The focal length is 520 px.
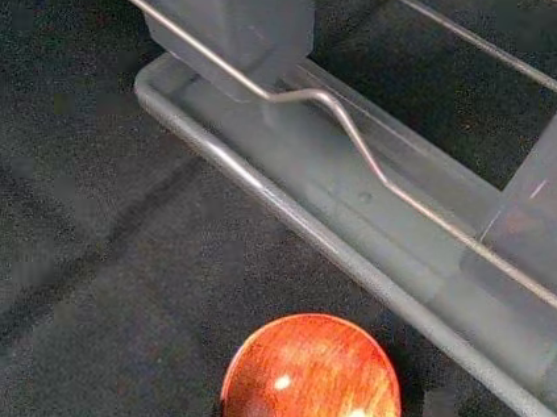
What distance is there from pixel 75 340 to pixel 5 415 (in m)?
0.037

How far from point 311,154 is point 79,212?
0.105 meters

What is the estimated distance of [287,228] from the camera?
222 millimetres

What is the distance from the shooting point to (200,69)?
7.98 inches

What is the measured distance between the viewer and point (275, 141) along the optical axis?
231mm

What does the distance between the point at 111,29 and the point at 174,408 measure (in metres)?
0.193

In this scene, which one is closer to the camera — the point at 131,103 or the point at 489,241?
the point at 489,241

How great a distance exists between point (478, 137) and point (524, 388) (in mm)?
119

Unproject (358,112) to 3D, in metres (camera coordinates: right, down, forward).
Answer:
(0.037, -0.044, 0.240)

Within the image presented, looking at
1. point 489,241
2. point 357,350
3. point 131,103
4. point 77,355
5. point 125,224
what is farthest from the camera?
point 131,103

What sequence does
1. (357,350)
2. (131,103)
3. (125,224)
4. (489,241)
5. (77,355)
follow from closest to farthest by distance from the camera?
(489,241)
(357,350)
(77,355)
(125,224)
(131,103)

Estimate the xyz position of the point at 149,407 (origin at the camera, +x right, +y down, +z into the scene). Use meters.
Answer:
(-0.049, 0.076, 0.195)

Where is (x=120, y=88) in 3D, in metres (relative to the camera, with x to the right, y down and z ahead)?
(-0.077, -0.059, 0.256)

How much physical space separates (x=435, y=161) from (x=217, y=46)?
10.8 cm

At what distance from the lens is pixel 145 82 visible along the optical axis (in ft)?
0.788

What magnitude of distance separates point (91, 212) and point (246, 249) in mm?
71

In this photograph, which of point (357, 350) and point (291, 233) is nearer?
point (357, 350)

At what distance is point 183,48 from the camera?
19.9cm

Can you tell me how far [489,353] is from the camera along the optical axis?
18.8cm

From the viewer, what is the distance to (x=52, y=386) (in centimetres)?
20.0

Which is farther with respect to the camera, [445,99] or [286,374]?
[445,99]

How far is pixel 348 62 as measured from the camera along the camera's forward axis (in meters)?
0.270

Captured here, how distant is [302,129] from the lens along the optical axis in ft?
0.764
